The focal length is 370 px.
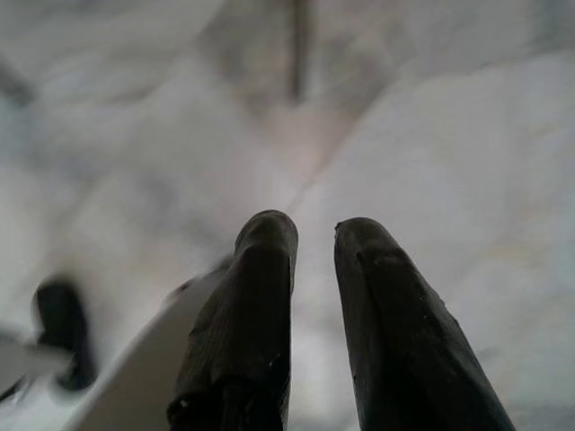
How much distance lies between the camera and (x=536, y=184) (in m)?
0.83

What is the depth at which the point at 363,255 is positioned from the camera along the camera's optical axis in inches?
2.82

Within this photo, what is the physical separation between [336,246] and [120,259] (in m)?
0.59

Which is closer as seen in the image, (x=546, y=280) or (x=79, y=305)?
(x=79, y=305)

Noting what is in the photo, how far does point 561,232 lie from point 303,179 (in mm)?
656

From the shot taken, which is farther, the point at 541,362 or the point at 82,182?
the point at 541,362

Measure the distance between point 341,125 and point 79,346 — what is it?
588 millimetres

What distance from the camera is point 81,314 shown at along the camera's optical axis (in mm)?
610

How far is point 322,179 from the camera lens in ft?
2.05

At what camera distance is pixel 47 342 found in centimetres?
58.5

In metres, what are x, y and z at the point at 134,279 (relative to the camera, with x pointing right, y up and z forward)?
(-0.256, -0.116, 0.612)

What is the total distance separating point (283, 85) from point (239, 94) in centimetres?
7.6

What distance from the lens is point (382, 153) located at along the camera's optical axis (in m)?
0.65

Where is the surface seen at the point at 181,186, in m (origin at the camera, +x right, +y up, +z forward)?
(-0.176, 0.043, 0.610)

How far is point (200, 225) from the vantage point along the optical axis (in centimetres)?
61.8

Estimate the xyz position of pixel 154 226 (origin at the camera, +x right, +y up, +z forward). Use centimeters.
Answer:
(-22.0, -2.5, 61.0)

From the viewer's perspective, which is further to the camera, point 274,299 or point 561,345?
point 561,345

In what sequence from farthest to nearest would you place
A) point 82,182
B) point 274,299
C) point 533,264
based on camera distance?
point 533,264 > point 82,182 > point 274,299

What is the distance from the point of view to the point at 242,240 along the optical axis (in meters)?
0.09

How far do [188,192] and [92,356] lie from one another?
1.073 feet

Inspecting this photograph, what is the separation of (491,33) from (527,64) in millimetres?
121

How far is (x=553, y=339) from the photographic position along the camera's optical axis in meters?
0.84

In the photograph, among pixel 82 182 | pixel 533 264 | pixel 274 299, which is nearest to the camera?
pixel 274 299
